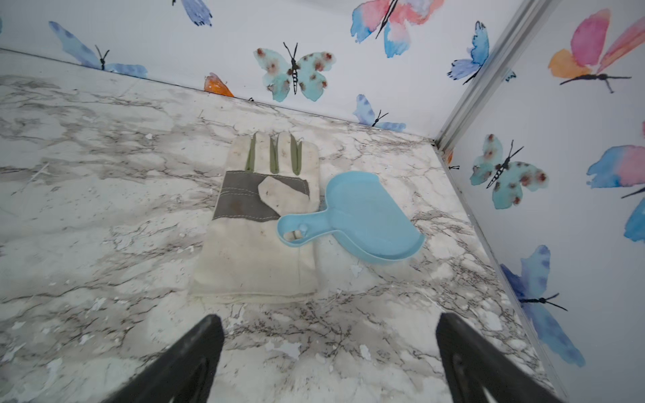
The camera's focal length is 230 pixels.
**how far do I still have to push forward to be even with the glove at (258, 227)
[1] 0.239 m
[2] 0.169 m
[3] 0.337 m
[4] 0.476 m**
[2] 0.169 m

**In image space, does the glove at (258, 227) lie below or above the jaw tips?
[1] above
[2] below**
[1] above

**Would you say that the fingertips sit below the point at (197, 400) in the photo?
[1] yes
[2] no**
[2] no

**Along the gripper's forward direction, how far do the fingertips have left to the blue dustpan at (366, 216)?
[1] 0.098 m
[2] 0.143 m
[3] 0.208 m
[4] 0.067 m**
[3] 0.208 m

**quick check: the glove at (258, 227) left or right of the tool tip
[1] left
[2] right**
[1] left

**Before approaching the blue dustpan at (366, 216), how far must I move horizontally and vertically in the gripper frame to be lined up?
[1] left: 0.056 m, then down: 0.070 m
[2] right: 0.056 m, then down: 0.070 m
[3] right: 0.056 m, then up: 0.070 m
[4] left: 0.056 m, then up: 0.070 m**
[2] right: 0.056 m, then down: 0.070 m

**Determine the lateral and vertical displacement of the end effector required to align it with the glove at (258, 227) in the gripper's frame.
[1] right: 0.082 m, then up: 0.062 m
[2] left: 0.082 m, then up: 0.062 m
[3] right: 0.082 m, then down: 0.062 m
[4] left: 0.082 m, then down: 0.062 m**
[4] left: 0.082 m, then down: 0.062 m

